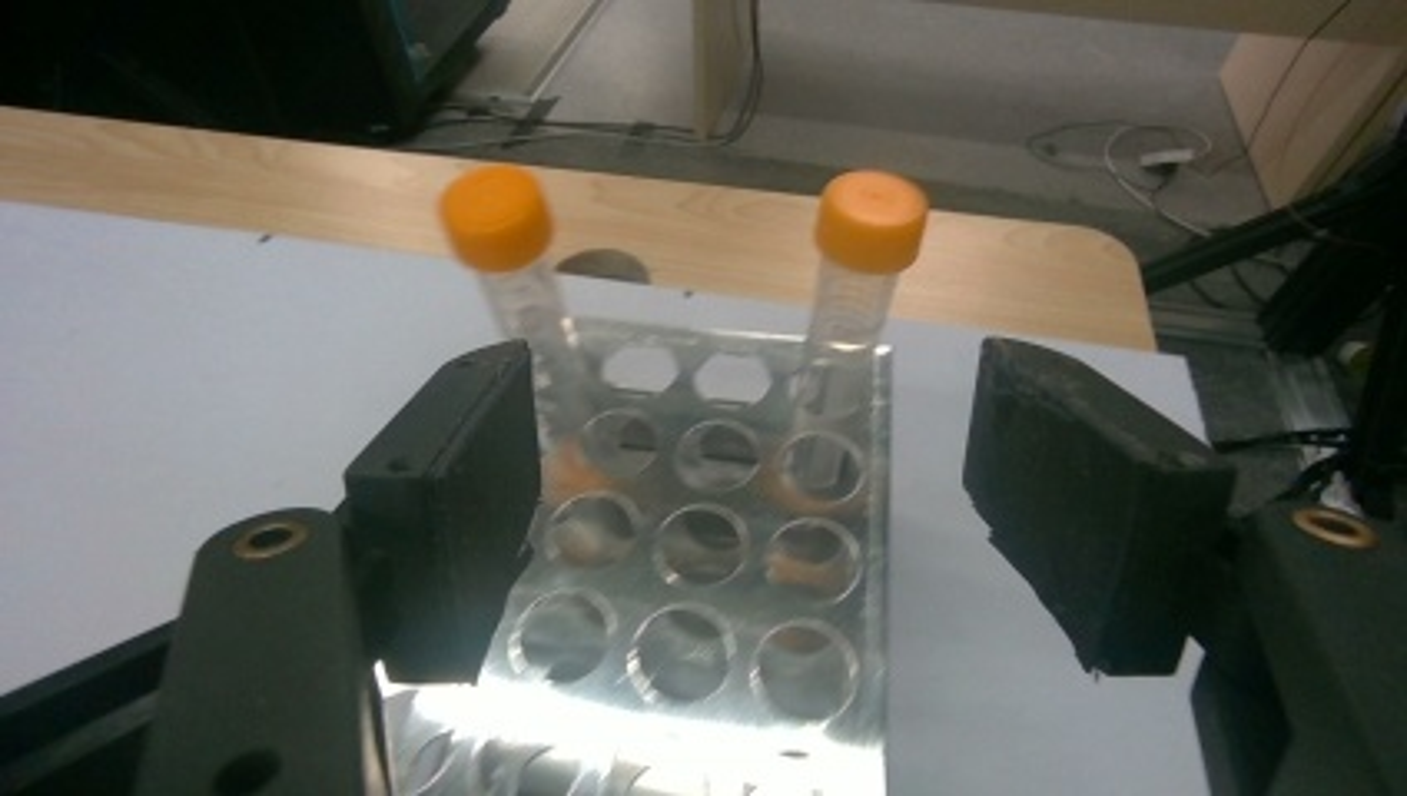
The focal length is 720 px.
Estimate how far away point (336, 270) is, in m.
0.319
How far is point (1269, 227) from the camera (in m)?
1.077
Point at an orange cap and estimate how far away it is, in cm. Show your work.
Position in the image: (871, 220)
Edges: (821, 213), (923, 230)
Span in pixels = √((923 − 821)² + (230 − 213)²) = 103 px
True span ≈ 2.0 cm
Depth = focal length × true span ÷ span in pixels = 720 × 2.0 ÷ 103 = 14.0 cm
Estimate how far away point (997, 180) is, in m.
1.507
